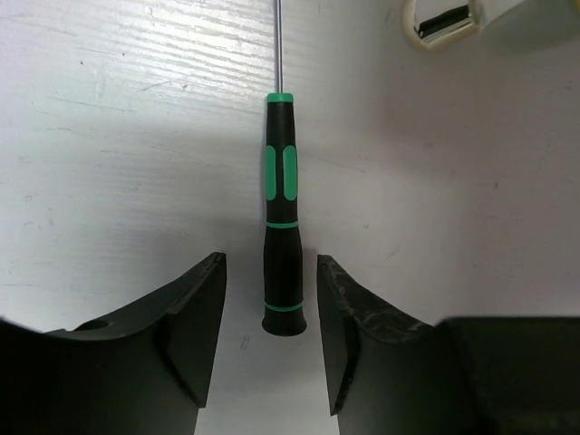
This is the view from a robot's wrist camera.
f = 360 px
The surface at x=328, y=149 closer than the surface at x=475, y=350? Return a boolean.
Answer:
false
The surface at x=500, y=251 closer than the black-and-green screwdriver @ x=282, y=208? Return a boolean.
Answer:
false
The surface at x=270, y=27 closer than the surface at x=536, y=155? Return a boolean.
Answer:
true
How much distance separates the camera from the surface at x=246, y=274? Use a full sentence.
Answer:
In this image, the depth of the surface at x=246, y=274 is roughly 158 millimetres.
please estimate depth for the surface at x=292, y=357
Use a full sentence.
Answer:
From the lens, the surface at x=292, y=357 is about 173 millimetres away.
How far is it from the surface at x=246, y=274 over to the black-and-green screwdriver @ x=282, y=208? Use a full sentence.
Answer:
The segment joining the surface at x=246, y=274 and the black-and-green screwdriver @ x=282, y=208 has a length of 36 millimetres.
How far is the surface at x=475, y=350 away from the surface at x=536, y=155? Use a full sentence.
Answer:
The vector from the surface at x=475, y=350 to the surface at x=536, y=155 has a length of 171 millimetres.
